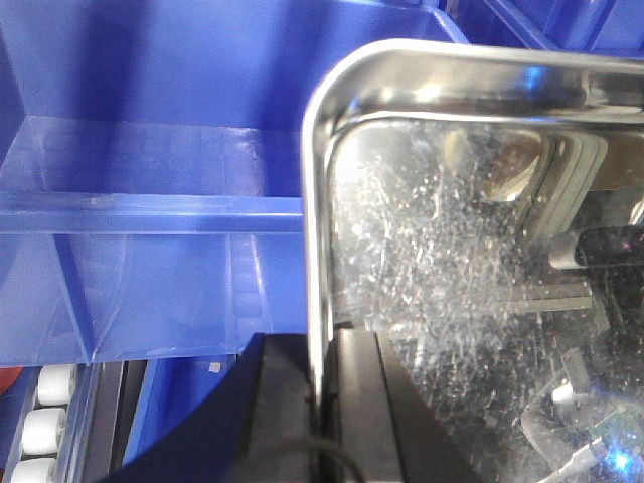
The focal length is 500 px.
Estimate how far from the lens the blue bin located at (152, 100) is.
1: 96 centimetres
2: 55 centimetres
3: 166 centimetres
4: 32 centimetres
2
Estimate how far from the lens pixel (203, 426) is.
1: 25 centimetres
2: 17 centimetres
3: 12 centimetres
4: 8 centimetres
4
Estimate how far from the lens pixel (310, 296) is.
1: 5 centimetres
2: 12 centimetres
2
